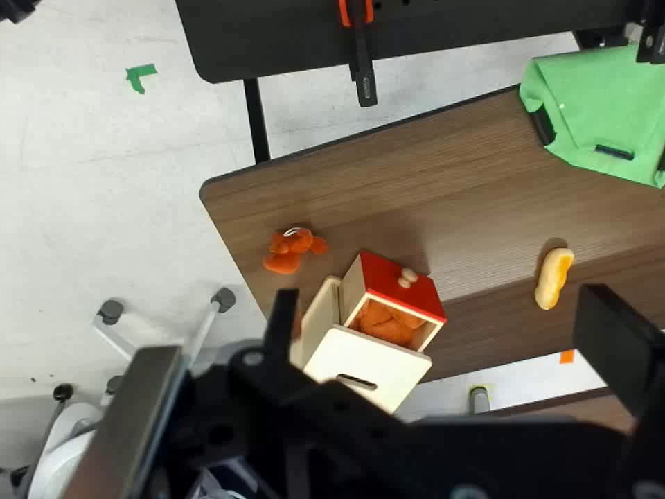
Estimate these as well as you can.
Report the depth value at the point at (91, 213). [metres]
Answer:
around 1.532m
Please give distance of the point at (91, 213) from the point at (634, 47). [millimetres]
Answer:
around 1445mm
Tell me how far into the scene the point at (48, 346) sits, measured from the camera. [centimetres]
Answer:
around 184.1cm
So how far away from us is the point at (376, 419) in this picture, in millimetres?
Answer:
around 86mm
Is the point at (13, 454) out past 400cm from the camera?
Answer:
nope
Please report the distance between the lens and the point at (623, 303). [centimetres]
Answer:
around 13.9cm
